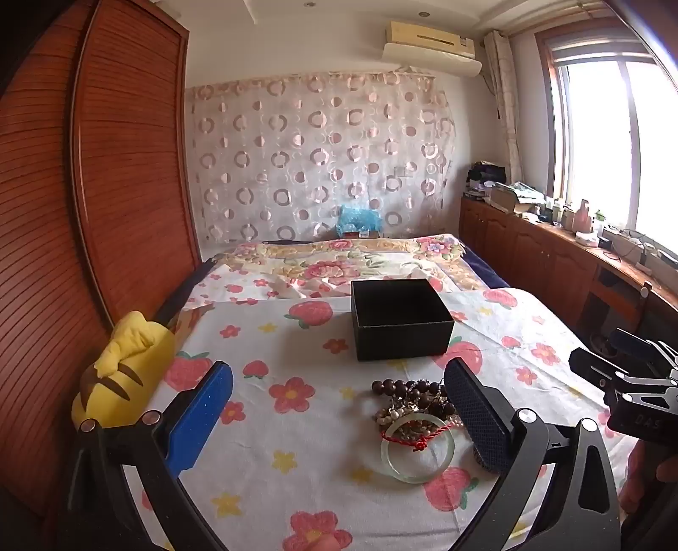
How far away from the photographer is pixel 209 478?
0.178 m

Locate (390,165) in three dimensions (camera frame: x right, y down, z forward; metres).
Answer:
(0.436, -1.030, 1.977)

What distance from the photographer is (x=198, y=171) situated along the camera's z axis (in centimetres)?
183.7

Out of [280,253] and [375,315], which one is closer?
[375,315]

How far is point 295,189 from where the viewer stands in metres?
2.018

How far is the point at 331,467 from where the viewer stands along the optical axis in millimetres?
202

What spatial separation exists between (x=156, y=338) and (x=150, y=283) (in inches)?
19.26

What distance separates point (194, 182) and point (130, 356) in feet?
6.456

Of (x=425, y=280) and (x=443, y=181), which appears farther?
(x=443, y=181)

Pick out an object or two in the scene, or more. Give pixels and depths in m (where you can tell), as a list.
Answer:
- window (615, 140)
- open black box (401, 320)
- cluttered wooden cabinet (530, 242): 1.331 m
- yellow plush toy (123, 373): 0.383 m
- pale green bangle (418, 449)
- slatted wooden wardrobe (127, 170)

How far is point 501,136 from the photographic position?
1.730m

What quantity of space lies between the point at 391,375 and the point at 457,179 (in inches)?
90.04

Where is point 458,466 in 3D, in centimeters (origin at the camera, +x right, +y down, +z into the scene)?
(11.6, 17.1, 18.8)

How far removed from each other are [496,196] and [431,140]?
731 millimetres

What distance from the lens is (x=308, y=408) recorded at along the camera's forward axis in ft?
0.878

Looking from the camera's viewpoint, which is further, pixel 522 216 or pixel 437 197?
pixel 437 197

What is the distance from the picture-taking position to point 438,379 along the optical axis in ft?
0.971

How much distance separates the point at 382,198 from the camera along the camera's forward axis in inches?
83.55
